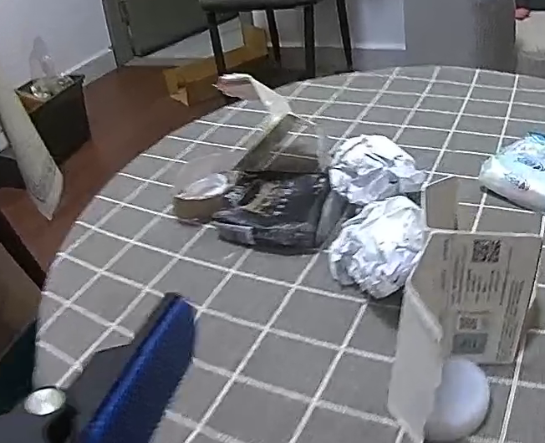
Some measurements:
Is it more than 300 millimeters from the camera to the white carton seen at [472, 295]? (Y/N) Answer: N
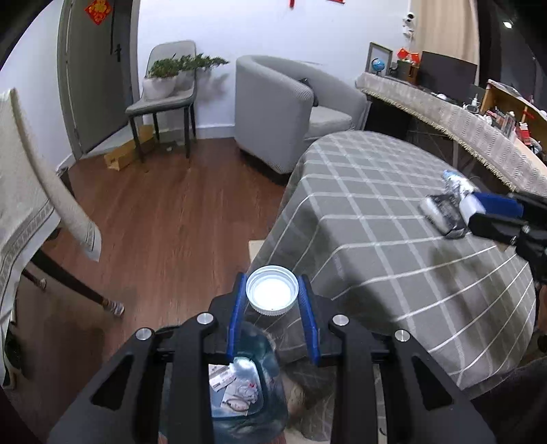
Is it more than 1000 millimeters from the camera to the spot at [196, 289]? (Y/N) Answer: N
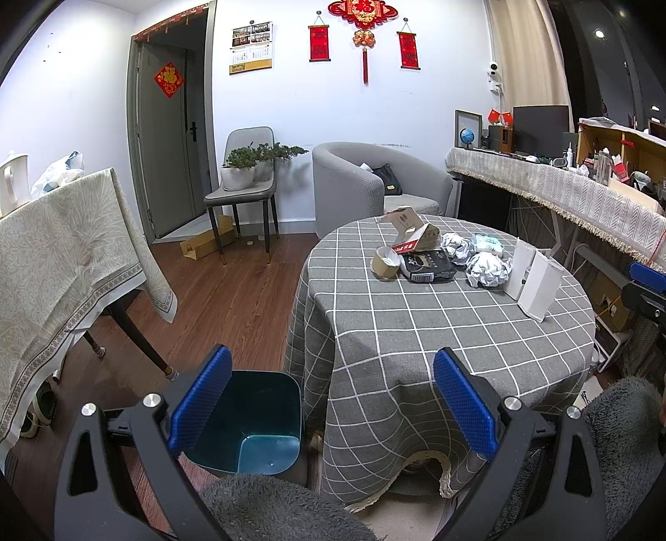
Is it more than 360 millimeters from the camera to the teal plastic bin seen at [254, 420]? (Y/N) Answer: Y
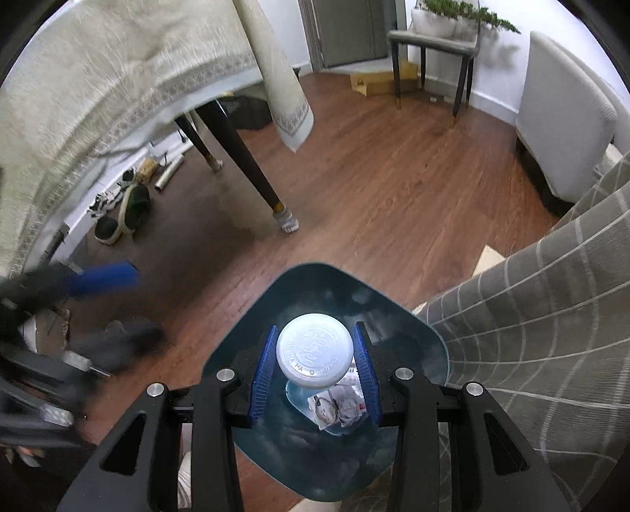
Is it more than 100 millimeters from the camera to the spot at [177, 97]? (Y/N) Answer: Y
